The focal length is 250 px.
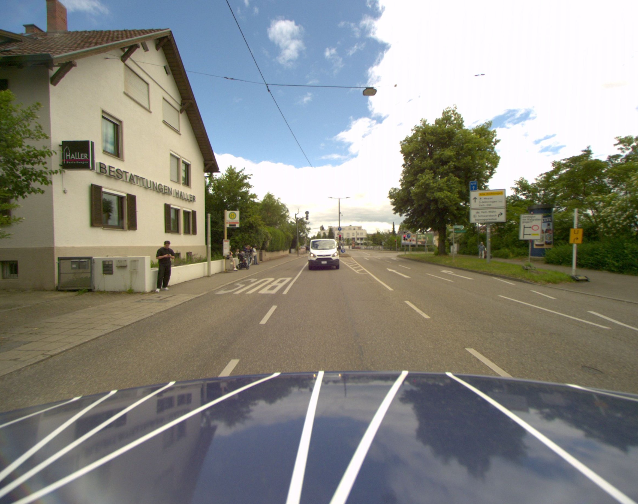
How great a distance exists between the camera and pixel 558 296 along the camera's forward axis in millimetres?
8461

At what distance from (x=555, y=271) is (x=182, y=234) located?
21.5 metres

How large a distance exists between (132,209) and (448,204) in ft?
70.5

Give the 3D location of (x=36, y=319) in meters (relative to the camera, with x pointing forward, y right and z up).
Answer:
(5.90, -6.59, -1.55)

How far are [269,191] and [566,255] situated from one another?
1171 inches

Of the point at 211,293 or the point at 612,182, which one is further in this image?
the point at 612,182

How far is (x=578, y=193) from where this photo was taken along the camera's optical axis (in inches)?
587

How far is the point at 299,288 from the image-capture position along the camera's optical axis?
970 centimetres

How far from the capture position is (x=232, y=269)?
14.9 meters

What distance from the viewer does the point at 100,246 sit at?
993 centimetres

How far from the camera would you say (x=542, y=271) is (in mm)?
12740

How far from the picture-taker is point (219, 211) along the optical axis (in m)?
19.8

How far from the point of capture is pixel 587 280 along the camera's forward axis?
34.4ft

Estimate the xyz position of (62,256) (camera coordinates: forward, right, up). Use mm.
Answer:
(8457, -8643, -146)

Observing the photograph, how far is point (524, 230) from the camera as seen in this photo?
12.0 m

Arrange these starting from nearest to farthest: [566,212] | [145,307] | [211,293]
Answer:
[145,307]
[211,293]
[566,212]

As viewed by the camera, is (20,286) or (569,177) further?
(569,177)

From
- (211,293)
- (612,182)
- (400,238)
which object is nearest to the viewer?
(211,293)

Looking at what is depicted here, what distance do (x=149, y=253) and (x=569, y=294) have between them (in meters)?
17.8

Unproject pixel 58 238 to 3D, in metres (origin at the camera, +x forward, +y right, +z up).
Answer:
(8.40, -8.73, 0.46)

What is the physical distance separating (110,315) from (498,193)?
65.4 feet

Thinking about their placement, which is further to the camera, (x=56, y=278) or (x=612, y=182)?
(x=612, y=182)

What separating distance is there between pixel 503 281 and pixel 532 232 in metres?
2.82
